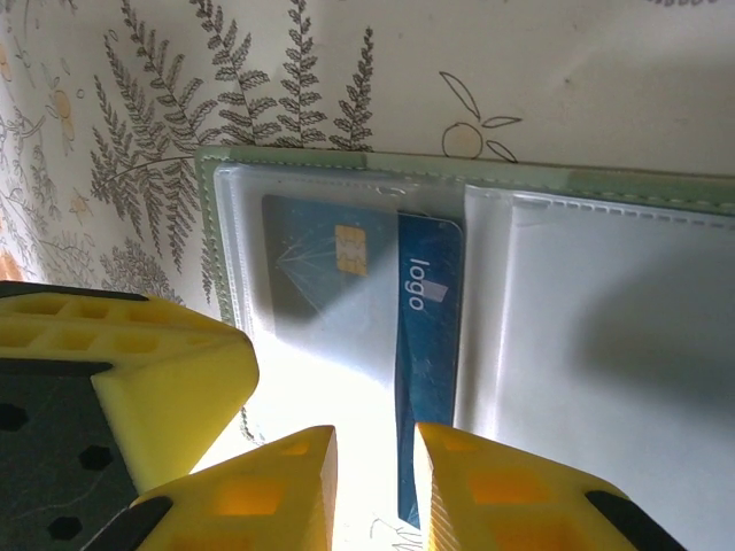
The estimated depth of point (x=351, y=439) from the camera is 5.5in.
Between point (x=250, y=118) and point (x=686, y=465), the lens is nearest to point (x=686, y=465).
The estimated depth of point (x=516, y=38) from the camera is 3.0in.
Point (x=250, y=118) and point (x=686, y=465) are 4.9in apart.
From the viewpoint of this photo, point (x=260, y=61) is 4.4in away.
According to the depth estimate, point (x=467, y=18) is 3.1in from the camera.
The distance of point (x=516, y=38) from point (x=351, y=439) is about 4.5in.
